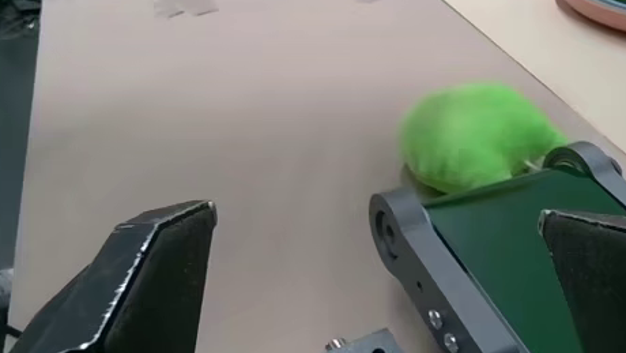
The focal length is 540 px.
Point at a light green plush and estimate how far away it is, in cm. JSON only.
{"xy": [472, 136], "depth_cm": 31.6}
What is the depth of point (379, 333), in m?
0.23
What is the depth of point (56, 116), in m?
0.40
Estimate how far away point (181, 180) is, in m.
0.34
